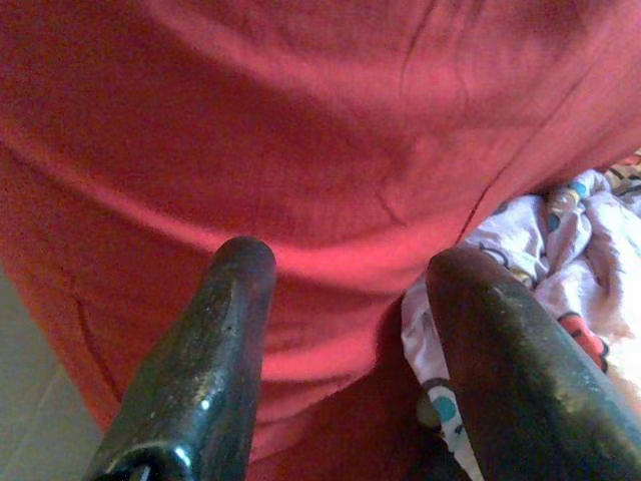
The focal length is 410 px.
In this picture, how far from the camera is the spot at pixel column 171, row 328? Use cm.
6.8
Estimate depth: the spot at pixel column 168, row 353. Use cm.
6.1
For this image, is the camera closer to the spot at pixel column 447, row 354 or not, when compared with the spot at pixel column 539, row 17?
yes
